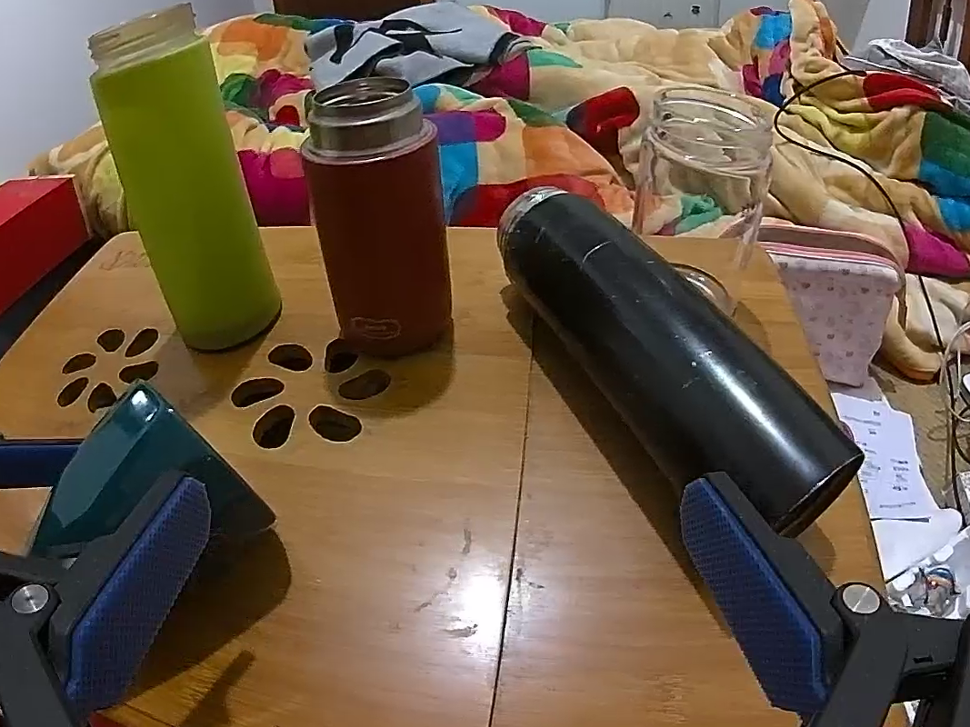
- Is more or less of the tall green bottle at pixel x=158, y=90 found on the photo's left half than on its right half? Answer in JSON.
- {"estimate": "more"}
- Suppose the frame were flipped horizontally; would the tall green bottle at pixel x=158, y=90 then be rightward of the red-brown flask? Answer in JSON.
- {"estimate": "yes"}
